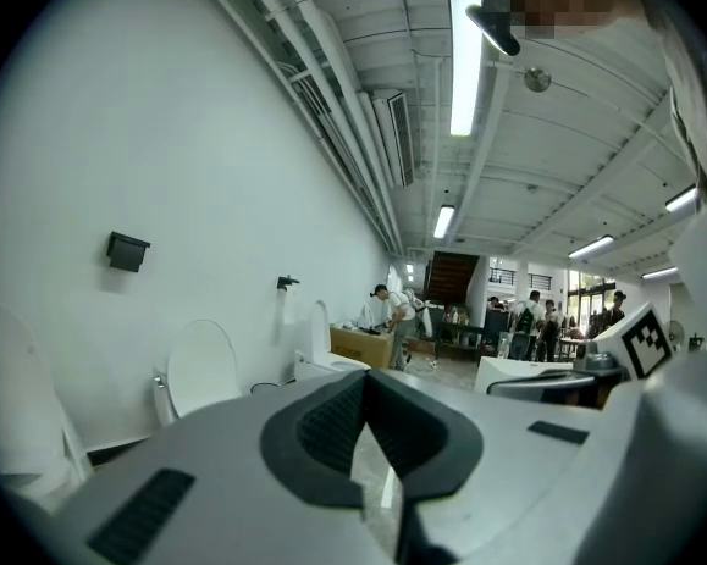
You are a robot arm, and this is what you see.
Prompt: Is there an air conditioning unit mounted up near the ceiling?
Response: Yes, there is a white one beside the pipes.

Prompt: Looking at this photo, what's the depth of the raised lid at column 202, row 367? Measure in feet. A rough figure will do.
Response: Maybe 2 ft.

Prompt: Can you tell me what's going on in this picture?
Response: A gripper is held in a large white room with several toilets along the left wall, while people stand and work in the background.

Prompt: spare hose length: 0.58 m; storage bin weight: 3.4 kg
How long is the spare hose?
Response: The spare hose is 0.58 m long.

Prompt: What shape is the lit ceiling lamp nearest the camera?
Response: A long, thin rectangle

